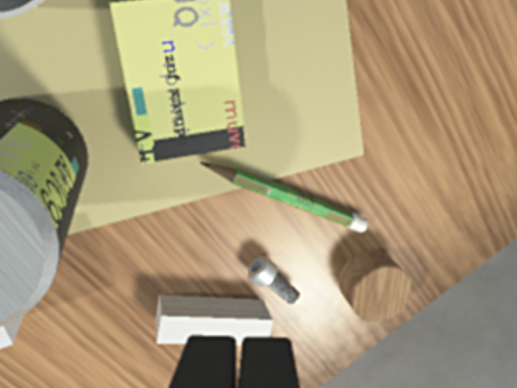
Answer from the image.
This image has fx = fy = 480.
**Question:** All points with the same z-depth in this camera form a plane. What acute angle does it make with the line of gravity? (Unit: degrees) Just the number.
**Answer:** 65

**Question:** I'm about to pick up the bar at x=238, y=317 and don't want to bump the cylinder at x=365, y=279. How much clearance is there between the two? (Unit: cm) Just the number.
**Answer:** 6

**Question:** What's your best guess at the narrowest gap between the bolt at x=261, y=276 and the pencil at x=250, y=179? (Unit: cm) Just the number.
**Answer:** 4

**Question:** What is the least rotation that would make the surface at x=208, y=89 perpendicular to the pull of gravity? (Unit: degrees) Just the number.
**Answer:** 0

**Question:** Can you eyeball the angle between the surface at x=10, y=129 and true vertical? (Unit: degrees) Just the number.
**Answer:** 0

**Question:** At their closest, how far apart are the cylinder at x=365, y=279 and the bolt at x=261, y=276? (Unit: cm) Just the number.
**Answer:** 3

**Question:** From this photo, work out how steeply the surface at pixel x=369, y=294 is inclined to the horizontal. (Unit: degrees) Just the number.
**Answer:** 0

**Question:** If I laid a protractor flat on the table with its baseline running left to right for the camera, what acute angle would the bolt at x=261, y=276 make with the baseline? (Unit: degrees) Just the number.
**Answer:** 47

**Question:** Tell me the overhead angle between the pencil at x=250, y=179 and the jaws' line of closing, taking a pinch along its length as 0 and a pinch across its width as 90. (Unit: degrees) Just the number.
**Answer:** 26

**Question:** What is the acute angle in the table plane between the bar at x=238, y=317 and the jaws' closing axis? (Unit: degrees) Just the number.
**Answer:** 12

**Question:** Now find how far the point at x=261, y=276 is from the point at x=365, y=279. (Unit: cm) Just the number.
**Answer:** 7

